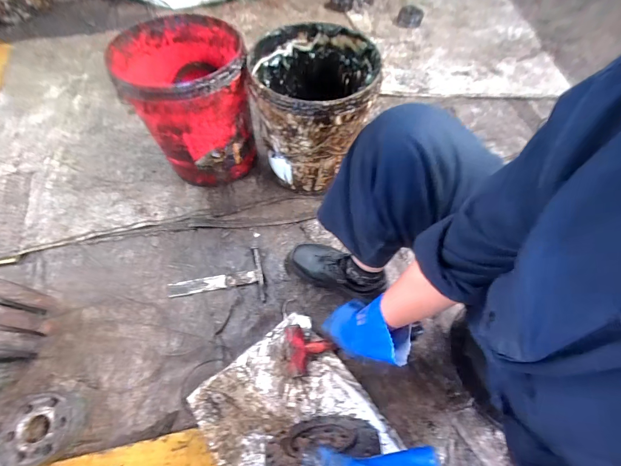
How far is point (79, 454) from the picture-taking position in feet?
1.81

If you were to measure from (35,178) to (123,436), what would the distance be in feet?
2.56

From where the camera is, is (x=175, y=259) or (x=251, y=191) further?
(x=251, y=191)

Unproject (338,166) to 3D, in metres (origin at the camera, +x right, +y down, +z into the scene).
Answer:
(0.075, -0.178, 0.759)

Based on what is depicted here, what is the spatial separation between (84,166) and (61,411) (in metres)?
0.69

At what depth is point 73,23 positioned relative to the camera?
4.359 ft

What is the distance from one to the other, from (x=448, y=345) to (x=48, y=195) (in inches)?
45.44

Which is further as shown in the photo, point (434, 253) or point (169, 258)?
point (169, 258)

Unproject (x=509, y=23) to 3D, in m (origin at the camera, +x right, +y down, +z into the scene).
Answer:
(0.891, -0.939, 1.268)

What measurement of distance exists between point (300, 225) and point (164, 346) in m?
0.45

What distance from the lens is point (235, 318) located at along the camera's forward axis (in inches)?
27.05

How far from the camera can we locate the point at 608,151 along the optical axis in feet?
0.54

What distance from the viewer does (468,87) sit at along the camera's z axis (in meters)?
1.07

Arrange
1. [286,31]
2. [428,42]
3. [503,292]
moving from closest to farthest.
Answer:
1. [503,292]
2. [286,31]
3. [428,42]

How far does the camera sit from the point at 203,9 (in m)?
1.39

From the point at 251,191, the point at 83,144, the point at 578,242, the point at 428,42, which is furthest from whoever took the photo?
the point at 428,42

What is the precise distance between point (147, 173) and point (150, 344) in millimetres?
518

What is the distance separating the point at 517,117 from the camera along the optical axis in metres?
1.02

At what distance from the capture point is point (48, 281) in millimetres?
717

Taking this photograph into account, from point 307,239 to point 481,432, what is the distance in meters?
0.58

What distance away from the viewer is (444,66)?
1135 mm

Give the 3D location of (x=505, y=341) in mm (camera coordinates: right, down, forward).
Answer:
(156, 87, 227)

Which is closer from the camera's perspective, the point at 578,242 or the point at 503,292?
the point at 578,242
